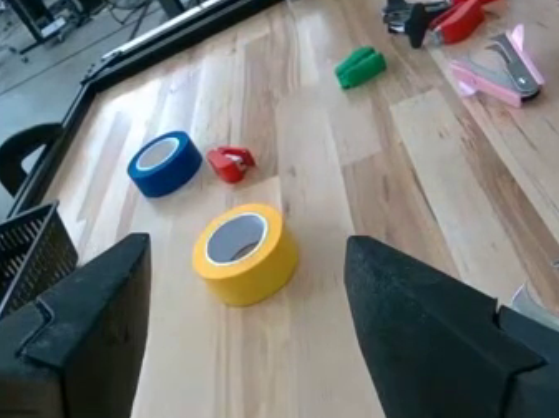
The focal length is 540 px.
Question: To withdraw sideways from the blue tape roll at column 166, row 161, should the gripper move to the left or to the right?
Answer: right

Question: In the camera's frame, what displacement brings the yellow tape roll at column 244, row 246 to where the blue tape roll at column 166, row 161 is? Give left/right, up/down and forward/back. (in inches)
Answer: left by 2.2 inches, up by 2.1 inches and forward by 5.0 inches

